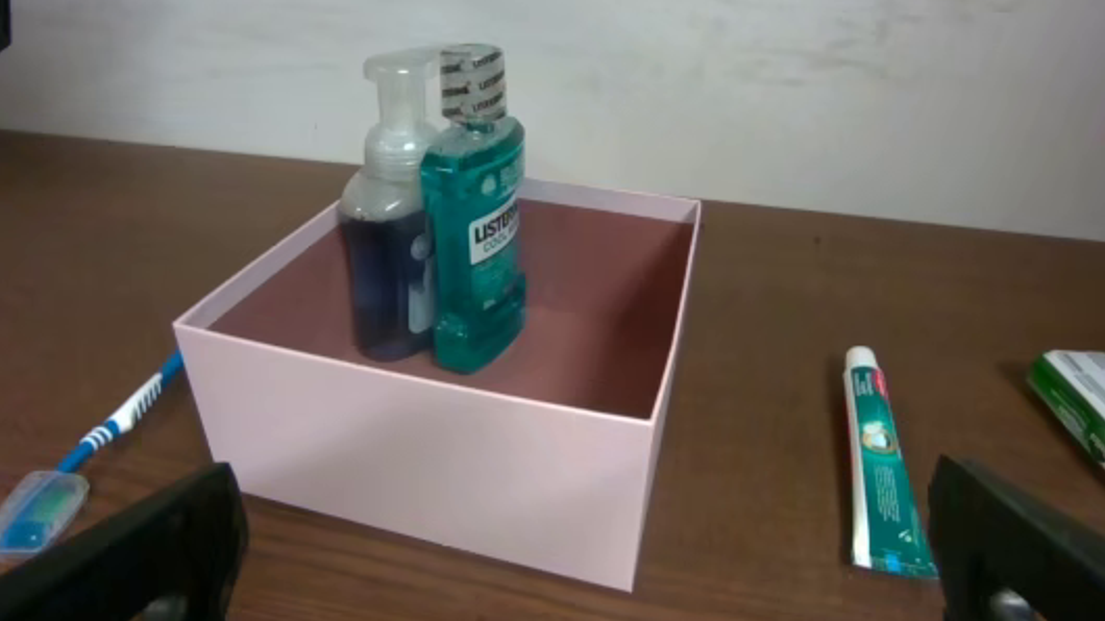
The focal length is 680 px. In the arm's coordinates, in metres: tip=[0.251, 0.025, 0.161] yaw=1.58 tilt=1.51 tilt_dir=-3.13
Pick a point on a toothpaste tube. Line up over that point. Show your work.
Toothpaste tube: pixel (893, 549)
Spot straight below the gripper: below the image
Offset right in the image ≈ 0.143 m
Offset up in the image ≈ 0.125 m
Image right, in the arm's axes = (cos(yaw), sin(yaw)) = (cos(1.58), sin(1.58)) = (-0.009, 1.000)
Image up, in the arm's axes = (-sin(yaw), cos(yaw)) = (-1.000, -0.009)
Move = offset right × image right + offset up × image up = 0.143 × (-0.009, 1.000) + 0.125 × (-1.000, -0.009) = (-0.126, 0.142) m
Target = tip + move = (0.251, 0.025) + (-0.126, 0.142) = (0.125, 0.167) m
Length of the move = √((-0.126)² + 0.142²) = 0.190 m
Lined up to begin with (within 0.02 m)? 0.190 ≥ 0.02, so no
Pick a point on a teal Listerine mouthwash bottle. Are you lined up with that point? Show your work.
Teal Listerine mouthwash bottle: pixel (476, 153)
Spot straight below the gripper: below the image
Offset right in the image ≈ -0.046 m
Offset up in the image ≈ 0.246 m
Image right, in the arm's axes = (cos(yaw), sin(yaw)) = (cos(1.58), sin(1.58)) = (-0.009, 1.000)
Image up, in the arm's axes = (-sin(yaw), cos(yaw)) = (-1.000, -0.009)
Move = offset right × image right + offset up × image up = -0.046 × (-0.009, 1.000) + 0.246 × (-1.000, -0.009) = (-0.246, -0.048) m
Target = tip + move = (0.251, 0.025) + (-0.246, -0.048) = (0.005, -0.023) m
Length of the move = √((-0.246)² + (-0.048)²) = 0.251 m
Lined up (within 0.02 m)? 0.251 ≥ 0.02, so no
